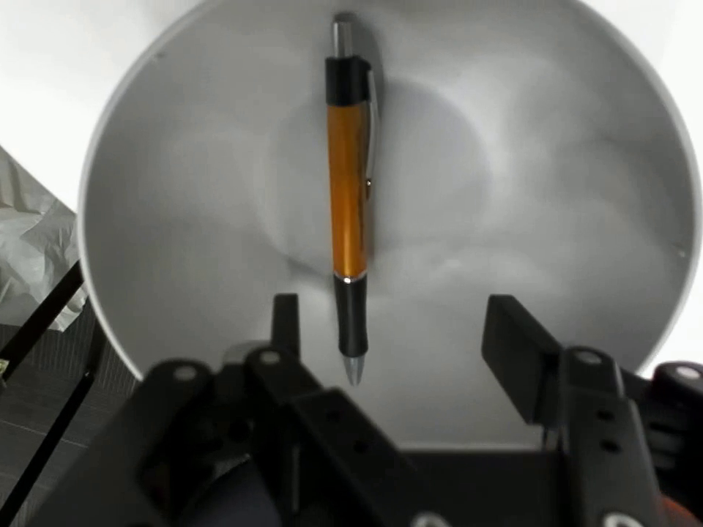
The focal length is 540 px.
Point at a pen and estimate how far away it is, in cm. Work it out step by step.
Location: (347, 191)
Edge pixels: (329, 203), (367, 202)
Span in the image = sqrt((367 - 329)^2 + (203 - 202)^2) = 38 px
Physical span ≈ 1.4 cm
Distance = focal length * physical span / span in the image = 540 * 1.4 / 38 = 19.9 cm
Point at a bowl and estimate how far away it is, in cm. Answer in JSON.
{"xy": [186, 184], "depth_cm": 18.2}
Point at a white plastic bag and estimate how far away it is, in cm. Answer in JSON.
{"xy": [11, 241], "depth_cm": 84.7}
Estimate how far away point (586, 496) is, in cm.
7.4
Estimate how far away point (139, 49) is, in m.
0.189
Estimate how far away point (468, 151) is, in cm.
19.6
